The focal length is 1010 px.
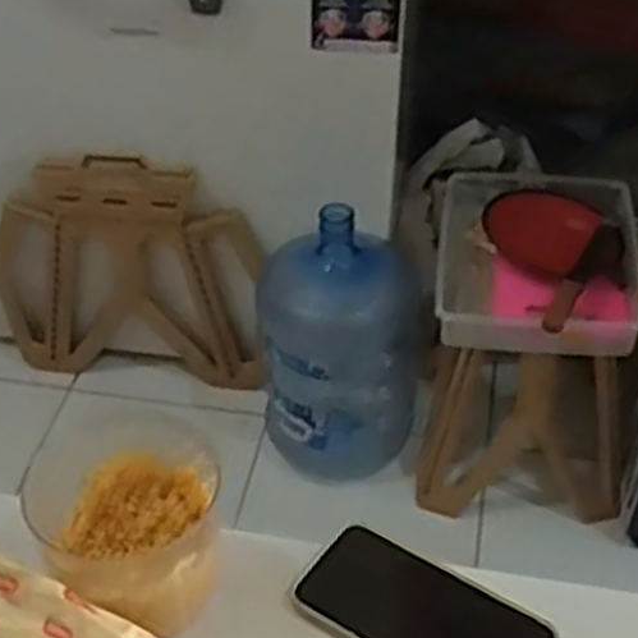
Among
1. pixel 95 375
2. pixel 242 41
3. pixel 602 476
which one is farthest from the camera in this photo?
pixel 95 375

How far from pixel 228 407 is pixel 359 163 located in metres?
0.558

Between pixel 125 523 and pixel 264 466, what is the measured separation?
1.174m

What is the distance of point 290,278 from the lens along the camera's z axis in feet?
5.494

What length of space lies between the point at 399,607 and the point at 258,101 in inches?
43.80

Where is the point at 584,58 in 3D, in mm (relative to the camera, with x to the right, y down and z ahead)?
(545, -537, 2163)

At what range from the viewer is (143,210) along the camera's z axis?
68.96 inches

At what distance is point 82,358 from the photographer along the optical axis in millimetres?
2019

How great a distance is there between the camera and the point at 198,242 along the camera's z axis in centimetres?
177.8

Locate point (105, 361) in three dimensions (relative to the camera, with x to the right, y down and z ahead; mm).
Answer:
(-427, 84, 1996)

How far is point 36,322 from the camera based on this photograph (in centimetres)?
197.8

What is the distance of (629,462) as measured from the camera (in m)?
1.687

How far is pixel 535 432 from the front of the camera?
171.2 centimetres

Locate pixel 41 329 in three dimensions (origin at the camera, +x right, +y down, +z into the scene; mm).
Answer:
(-553, 20, 1983)

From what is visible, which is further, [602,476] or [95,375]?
[95,375]

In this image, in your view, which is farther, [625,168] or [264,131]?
[625,168]

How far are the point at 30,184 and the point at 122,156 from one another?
0.171m

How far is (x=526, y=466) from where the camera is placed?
5.696 ft

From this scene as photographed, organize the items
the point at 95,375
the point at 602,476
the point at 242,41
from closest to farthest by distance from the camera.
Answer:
the point at 242,41, the point at 602,476, the point at 95,375

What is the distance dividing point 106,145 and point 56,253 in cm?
24.6

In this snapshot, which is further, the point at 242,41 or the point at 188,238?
the point at 188,238

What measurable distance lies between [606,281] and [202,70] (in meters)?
0.701

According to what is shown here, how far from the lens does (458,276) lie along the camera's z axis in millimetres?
1647
